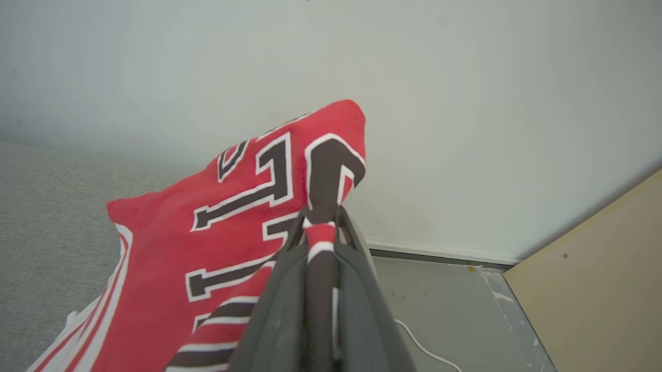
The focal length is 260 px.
- What's the depth to the pale wall seen at <464, 103>?
- approximately 0.428 m
- Looking at this photo, what's the depth of the spot at pixel <279, 77>?
- approximately 0.375 m
- Compute the depth of the spot at pixel <191, 160> in camera coordinates.
- approximately 0.452 m
- What's the distance from my viewpoint to the spot at pixel <258, 101>?
- approximately 0.394 m
- Tell me: the spot at pixel <304, 34> or the spot at pixel <467, 72>, which is nearer the camera?
- the spot at pixel <304, 34>
